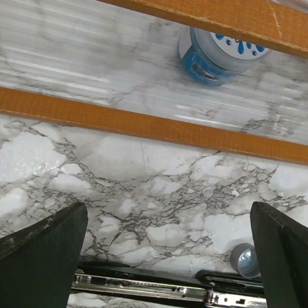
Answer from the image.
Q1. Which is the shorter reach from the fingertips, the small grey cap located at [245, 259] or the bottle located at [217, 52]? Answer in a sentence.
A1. The fingertips lie closer to one of the small grey cap located at [245, 259] and the bottle located at [217, 52]: the bottle.

